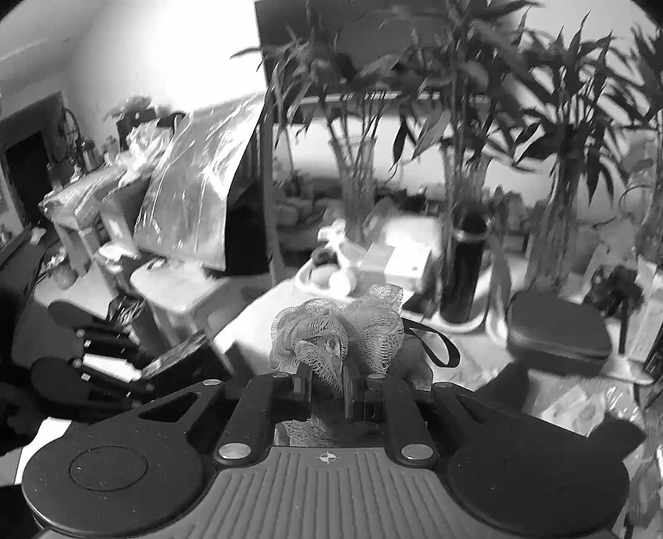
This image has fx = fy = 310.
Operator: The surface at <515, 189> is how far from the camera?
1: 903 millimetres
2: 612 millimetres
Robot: 1
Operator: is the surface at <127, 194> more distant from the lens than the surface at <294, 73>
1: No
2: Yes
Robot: 2
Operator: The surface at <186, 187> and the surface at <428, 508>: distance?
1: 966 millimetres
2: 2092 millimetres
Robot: 1
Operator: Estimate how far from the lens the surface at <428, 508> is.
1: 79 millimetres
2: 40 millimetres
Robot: 2
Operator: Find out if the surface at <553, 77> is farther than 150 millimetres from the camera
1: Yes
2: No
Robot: 1
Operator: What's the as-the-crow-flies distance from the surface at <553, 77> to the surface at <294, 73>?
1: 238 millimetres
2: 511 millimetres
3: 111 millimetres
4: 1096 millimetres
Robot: 2
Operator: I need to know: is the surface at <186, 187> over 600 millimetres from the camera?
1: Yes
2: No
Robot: 1
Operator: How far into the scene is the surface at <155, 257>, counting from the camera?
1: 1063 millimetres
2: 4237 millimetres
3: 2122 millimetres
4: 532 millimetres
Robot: 1
